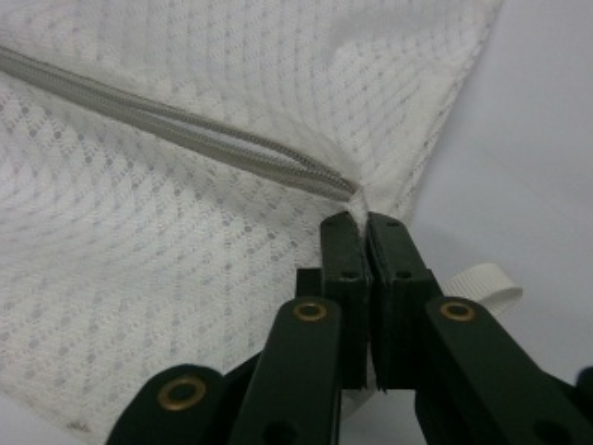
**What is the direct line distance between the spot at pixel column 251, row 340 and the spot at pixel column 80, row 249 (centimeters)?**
Close to 5.1 cm.

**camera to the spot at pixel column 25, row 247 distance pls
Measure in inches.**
4.2 in.

